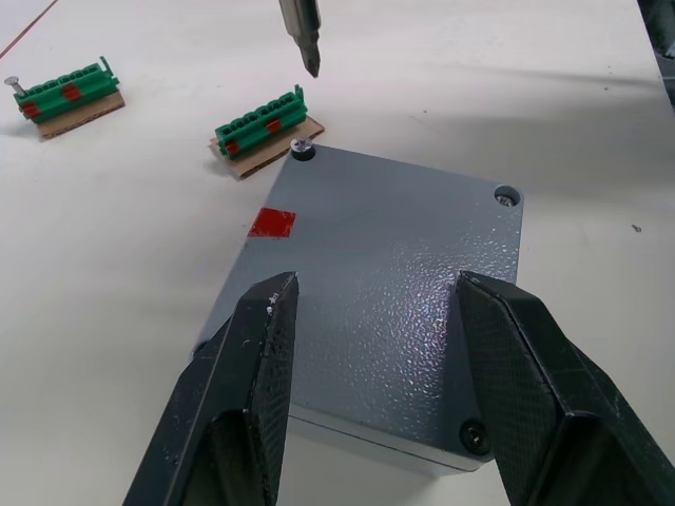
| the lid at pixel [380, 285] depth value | 10 cm |
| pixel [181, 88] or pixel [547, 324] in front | Pixel [547, 324] |
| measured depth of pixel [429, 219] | 11 cm |
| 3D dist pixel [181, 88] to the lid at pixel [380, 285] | 20 cm |
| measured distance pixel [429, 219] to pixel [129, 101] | 20 cm |
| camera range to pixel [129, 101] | 23 cm |
